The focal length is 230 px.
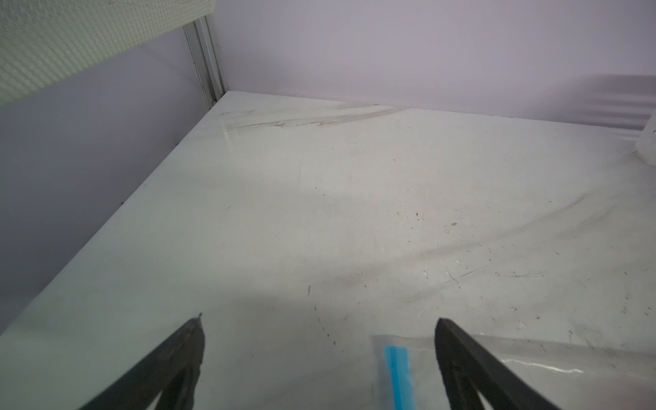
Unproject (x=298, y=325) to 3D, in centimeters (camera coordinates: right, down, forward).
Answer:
(-1.7, 8.2, 16.5)

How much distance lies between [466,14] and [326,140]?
253 millimetres

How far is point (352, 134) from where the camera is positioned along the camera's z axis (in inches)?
12.83

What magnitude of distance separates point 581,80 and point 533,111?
6.0cm

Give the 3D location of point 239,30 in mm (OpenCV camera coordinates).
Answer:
(-134, -261, 376)

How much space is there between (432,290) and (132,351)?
217 mm

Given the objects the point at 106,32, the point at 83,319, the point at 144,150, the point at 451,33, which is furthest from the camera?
the point at 451,33

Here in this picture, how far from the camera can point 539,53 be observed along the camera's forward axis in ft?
1.09

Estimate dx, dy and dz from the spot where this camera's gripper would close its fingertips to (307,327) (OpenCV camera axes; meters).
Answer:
(-0.009, 0.033, 0.070)

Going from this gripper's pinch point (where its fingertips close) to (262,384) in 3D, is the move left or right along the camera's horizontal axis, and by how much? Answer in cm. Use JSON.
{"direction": "left", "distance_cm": 3.6}

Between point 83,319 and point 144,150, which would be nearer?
point 83,319

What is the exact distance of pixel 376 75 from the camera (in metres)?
0.39

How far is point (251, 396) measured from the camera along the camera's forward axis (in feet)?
0.46

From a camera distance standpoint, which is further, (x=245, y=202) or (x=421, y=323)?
(x=245, y=202)

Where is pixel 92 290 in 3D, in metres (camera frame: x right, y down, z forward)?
(-0.178, 0.064, 0.178)

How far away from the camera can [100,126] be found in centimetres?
24.2

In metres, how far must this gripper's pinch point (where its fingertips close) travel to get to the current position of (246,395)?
0.09

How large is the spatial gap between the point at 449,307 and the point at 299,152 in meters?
0.22

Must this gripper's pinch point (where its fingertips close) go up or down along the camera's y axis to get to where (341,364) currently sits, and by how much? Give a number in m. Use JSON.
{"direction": "down", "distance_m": 0.048}

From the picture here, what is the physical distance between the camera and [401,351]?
155mm

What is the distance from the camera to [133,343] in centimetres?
15.6

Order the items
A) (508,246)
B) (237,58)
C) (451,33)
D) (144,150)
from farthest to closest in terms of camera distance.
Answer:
(237,58), (451,33), (144,150), (508,246)

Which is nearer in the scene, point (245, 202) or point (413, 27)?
point (245, 202)

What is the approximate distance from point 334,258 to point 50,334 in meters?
0.21

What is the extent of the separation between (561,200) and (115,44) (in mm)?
402

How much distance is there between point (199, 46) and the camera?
1.215ft

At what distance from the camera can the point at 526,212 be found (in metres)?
0.24
